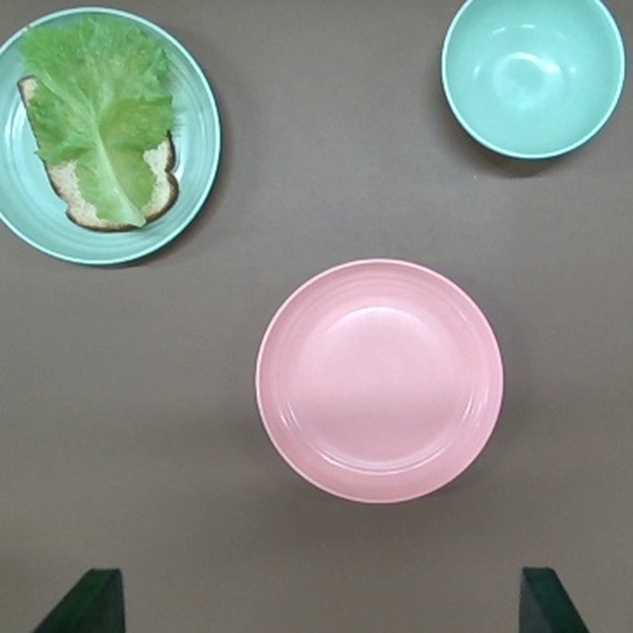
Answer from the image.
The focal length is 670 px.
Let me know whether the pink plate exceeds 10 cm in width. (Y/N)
Y

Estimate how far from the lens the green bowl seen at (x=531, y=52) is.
52.9 cm

